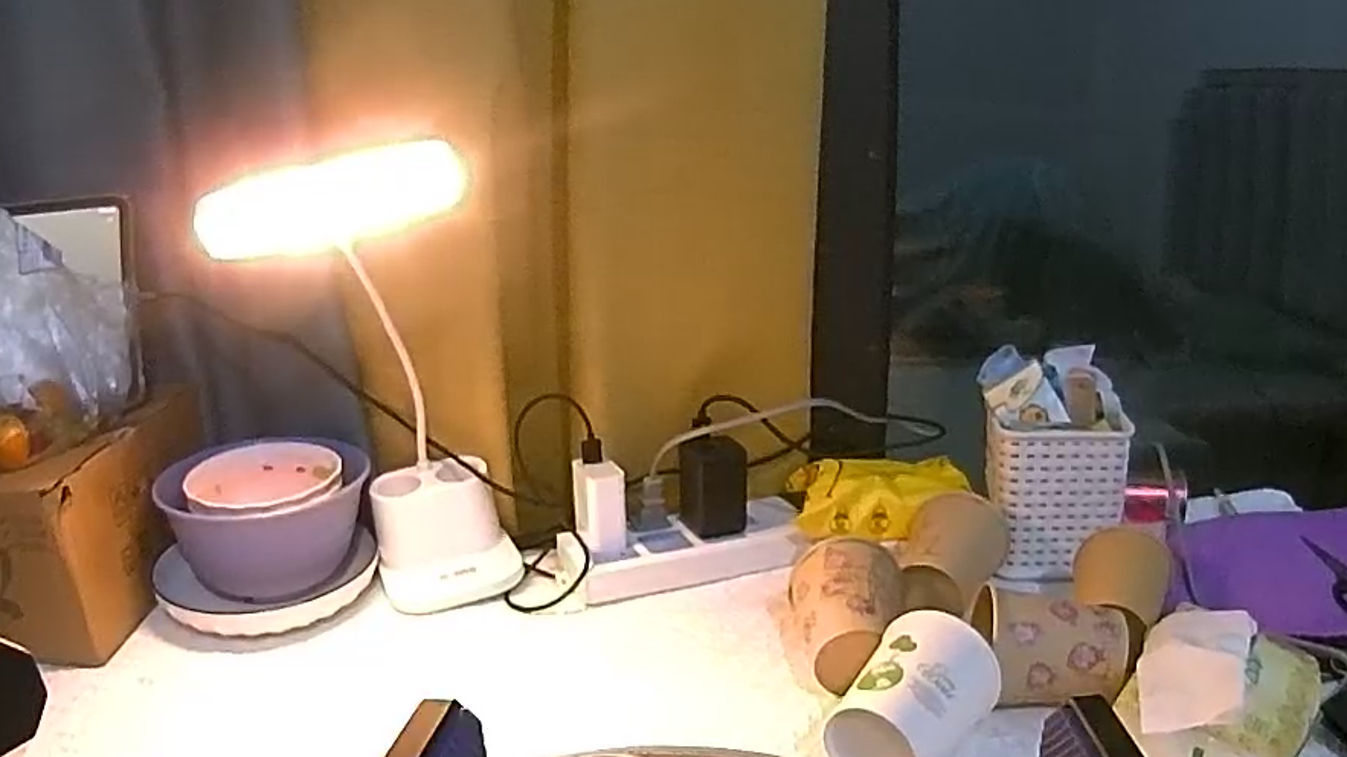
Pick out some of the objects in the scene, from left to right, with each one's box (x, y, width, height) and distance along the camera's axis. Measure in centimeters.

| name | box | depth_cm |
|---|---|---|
| purple bowl | [151, 440, 218, 164] | 56.7 |
| white desk lamp | [192, 140, 333, 474] | 65.4 |
| white power strip | [558, 498, 251, 109] | 65.9 |
| brown paper cup | [787, 539, 121, 157] | 53.8 |
| brown paper cup | [900, 491, 111, 127] | 60.9 |
| brown paper cup | [973, 586, 156, 121] | 48.8 |
| white woven basket | [985, 414, 148, 167] | 64.4 |
| brown paper cup | [1072, 525, 101, 137] | 55.3 |

